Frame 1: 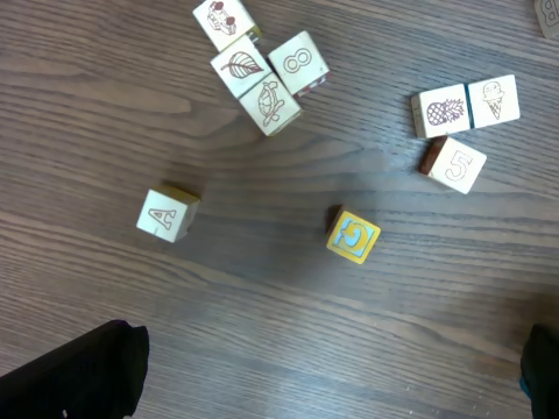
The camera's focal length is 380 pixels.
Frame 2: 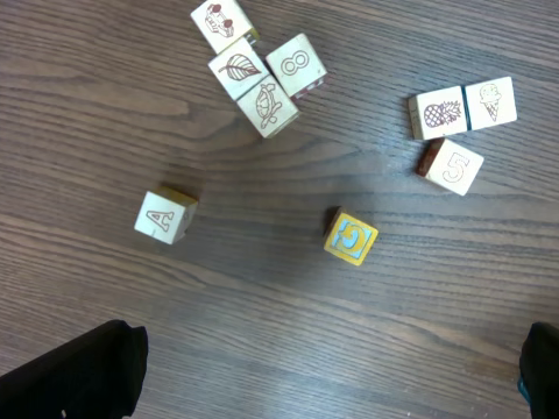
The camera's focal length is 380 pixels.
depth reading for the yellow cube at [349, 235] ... 265 millimetres.
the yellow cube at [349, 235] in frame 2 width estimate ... 31 millimetres.
